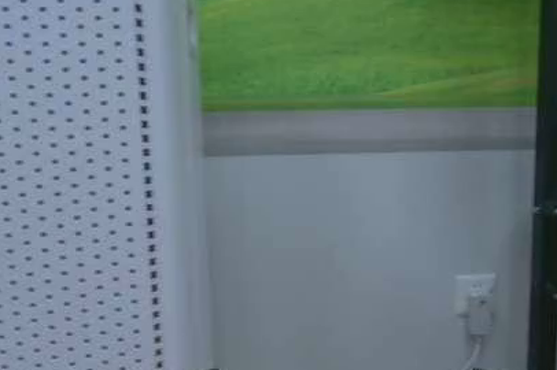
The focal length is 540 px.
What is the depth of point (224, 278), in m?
1.099
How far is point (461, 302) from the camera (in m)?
1.134
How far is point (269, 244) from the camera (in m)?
1.095
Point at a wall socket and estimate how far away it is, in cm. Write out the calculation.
Position in the image: (476, 285)
Edge pixels: (454, 294), (493, 294)
Span in the image = 493 − 454 = 39 px
True span ≈ 8.0 cm
Distance = focal length × true span / span in the image = 540 × 8.0 / 39 = 110.8 cm
